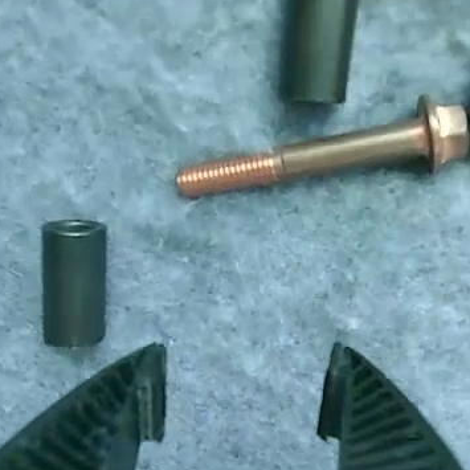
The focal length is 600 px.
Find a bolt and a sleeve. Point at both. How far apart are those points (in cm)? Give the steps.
Bolt: pixel (322, 158), depth ≈ 15.6 cm
Sleeve: pixel (74, 282), depth ≈ 16.6 cm
Gap across the image ≈ 7.5 cm
Depth gap = 16.6 - 15.6 = 1.0 cm
Distance = √(gap across the image² + depth gap²) = √(7.5² + 1.0²) = 7.6 cm
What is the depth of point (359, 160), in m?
0.15
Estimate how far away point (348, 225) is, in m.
0.17
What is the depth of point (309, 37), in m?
0.14
